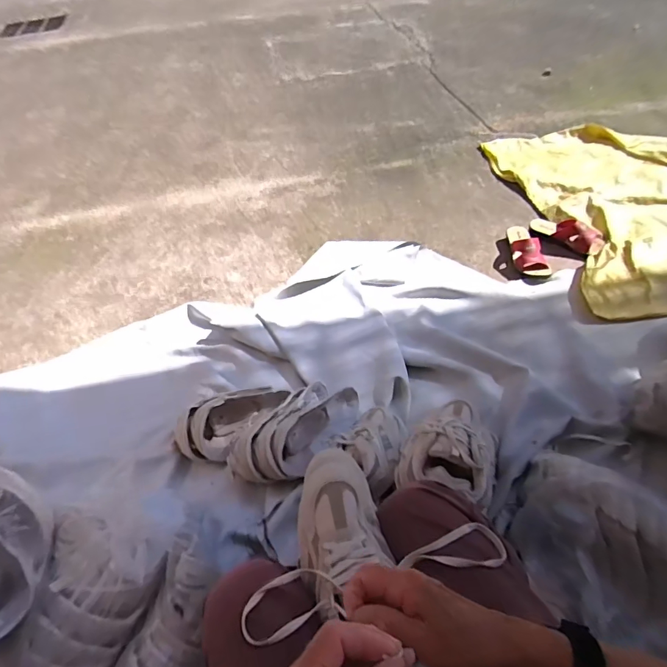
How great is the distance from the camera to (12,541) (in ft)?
2.191

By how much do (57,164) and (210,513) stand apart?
191.4 centimetres

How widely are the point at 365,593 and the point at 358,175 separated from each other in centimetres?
174.3

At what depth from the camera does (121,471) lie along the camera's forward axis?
2.481 feet

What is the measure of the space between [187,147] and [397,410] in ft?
5.835

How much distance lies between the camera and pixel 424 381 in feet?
3.533

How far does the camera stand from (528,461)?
854 mm

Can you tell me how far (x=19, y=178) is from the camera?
6.495ft

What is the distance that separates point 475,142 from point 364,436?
5.584ft

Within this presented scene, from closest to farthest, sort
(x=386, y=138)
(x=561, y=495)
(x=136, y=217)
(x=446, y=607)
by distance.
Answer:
(x=446, y=607) → (x=561, y=495) → (x=136, y=217) → (x=386, y=138)

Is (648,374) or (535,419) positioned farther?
(648,374)

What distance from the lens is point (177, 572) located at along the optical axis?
682 mm

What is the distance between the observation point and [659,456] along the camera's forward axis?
0.932 metres

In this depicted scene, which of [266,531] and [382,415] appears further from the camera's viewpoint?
[382,415]

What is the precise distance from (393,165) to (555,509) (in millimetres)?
1558

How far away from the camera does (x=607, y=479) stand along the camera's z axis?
74.4cm

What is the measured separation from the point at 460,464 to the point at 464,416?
5.54 inches

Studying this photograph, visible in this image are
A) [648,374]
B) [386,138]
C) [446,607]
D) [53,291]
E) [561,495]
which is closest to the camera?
[446,607]

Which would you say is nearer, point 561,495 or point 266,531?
point 561,495

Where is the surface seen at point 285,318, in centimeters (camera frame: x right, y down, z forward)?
(-13.2, -4.1, 121.1)

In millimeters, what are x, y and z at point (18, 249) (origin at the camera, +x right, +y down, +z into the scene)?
(-1190, -317, 1662)

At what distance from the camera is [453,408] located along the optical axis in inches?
30.73

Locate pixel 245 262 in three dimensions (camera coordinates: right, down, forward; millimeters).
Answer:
(-299, -241, 1492)
